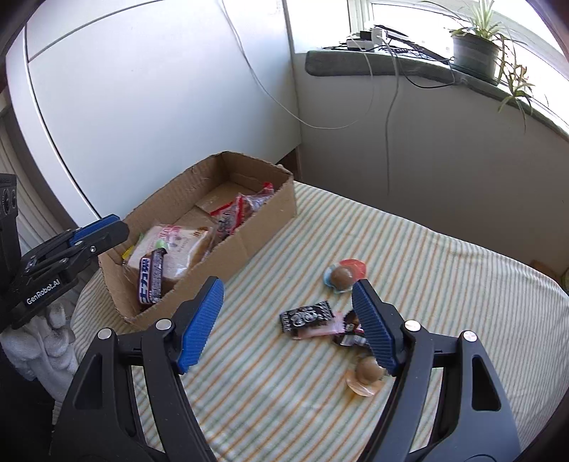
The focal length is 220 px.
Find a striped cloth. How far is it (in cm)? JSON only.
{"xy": [267, 395], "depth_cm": 15.4}
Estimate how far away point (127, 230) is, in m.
0.15
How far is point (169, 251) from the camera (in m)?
0.23
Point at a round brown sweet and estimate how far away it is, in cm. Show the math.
Location: (340, 276)
Edges: (333, 286), (350, 269)
Apparent span = sqrt((350 - 333)**2 + (286 - 269)**2) = 24 px
True span ~ 2.4 cm
Distance from the camera = focal length * true span / apparent span = 220 * 2.4 / 24 = 22.0 cm
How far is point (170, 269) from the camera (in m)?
0.21
